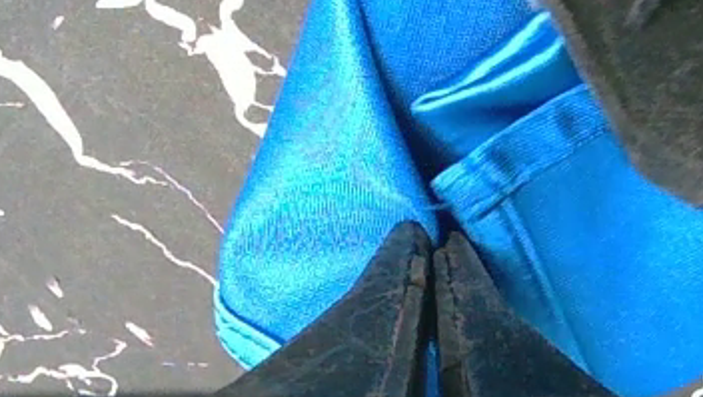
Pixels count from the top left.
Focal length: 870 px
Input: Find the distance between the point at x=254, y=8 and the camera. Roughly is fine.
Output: Roughly 0.17 meters.
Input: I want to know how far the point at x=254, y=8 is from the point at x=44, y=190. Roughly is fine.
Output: Roughly 0.07 meters.
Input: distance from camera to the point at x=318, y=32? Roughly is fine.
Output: Roughly 0.14 meters.
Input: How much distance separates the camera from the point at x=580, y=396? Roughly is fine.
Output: Roughly 0.08 meters.
